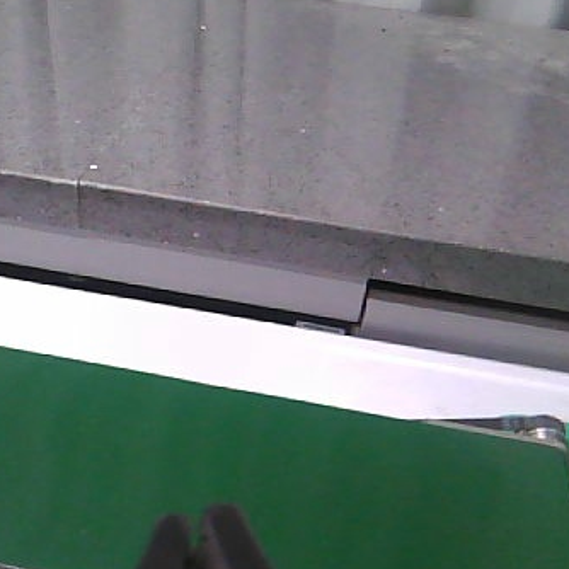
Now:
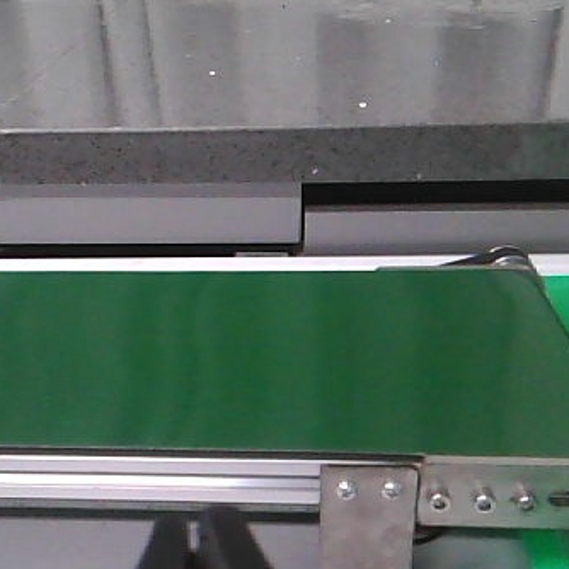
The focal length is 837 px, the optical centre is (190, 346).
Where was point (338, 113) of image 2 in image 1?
[415, 215]
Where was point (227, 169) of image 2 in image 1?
[302, 255]
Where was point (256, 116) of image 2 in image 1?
[337, 208]
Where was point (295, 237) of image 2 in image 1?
[354, 317]
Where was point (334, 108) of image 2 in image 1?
[412, 207]
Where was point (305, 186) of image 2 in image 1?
[372, 281]
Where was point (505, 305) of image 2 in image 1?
[532, 489]
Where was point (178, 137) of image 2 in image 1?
[261, 220]
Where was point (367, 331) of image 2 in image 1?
[404, 498]
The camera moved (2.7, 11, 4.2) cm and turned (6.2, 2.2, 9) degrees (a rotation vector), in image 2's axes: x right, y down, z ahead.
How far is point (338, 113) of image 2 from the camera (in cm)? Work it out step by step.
Same point in image 1: (415, 215)
Lens distortion: small
Corrected for the turn = (415, 215) rotated by (-6.2, -2.2, -9) degrees = (363, 277)
Shift in y = 277 − 113 = 164 px
Pixels from centre = 277 − 346 = -69 px
Depth = (focal length × move down − pixels from centre × move ahead) / shift = (837 × 11 − (-69) × 4.2) / 164 = (9207 − (-289.8)) / 164 = 9496.8 / 164 = 57.9 cm
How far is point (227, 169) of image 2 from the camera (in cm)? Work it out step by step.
Same point in image 1: (302, 255)
Lens distortion: small
Corrected for the turn = (302, 255) rotated by (-6.2, -2.2, -9) degrees = (261, 332)
Shift in y = 332 − 169 = 163 px
Pixels from centre = 332 − 346 = -14 px
Depth = (focal length × move down − pixels from centre × move ahead) / shift = (837 × 11 − (-14) × 4.2) / 163 = (9207 − (-58.8)) / 163 = 9265.8 / 163 = 56.8 cm
